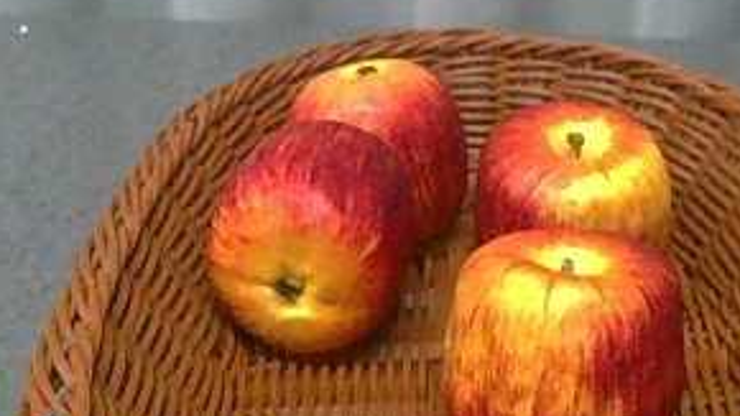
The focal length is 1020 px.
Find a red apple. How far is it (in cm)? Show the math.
Position in the image: (565, 162)
Edge pixels: (482, 168), (670, 178)
Span in the image = √((670 − 482)² + (178 − 168)²) = 188 px
True span ≈ 6.4 cm
Distance = focal length × true span / span in the image = 1020 × 6.4 / 188 = 34.7 cm
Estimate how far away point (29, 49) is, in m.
0.620
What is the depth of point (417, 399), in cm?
32.6
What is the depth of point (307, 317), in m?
0.321
